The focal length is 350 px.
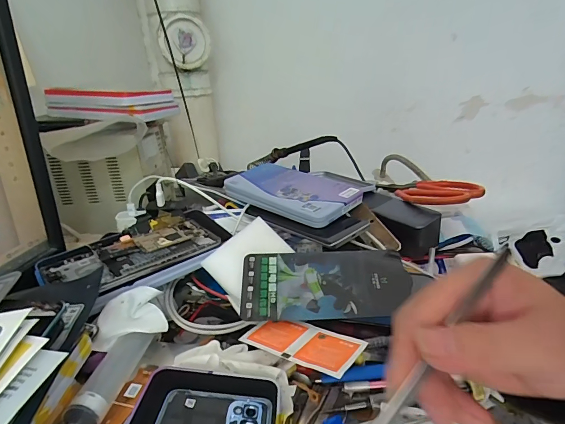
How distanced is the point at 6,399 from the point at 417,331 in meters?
0.208

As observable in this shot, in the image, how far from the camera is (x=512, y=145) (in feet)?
2.872

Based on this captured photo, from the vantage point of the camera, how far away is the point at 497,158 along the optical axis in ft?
2.909

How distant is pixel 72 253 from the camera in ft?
1.214

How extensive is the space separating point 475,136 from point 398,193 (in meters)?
0.495

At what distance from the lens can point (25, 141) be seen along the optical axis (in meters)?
0.343

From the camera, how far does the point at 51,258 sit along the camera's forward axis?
36.2cm

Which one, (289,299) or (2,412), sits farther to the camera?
(289,299)

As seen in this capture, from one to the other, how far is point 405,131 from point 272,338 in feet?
2.339

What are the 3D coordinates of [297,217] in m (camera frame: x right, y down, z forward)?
(0.018, 0.006, 0.433)

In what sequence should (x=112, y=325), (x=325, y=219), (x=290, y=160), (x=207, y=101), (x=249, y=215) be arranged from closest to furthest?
(x=112, y=325)
(x=325, y=219)
(x=249, y=215)
(x=290, y=160)
(x=207, y=101)

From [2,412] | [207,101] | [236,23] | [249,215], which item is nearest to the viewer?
[2,412]

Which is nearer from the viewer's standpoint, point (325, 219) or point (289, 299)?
point (289, 299)

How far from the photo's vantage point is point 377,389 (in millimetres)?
279

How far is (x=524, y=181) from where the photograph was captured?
0.884 meters

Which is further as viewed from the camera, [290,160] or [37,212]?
[290,160]

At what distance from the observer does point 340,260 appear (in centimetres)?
35.4

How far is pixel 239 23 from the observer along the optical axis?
62.0 centimetres

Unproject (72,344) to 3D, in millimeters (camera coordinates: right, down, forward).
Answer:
(-140, 88, 232)

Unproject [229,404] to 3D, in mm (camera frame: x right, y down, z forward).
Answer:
(-37, 136, 248)

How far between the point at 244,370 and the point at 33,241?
0.259 meters

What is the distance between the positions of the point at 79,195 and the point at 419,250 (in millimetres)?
508

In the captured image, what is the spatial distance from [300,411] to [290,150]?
510 mm
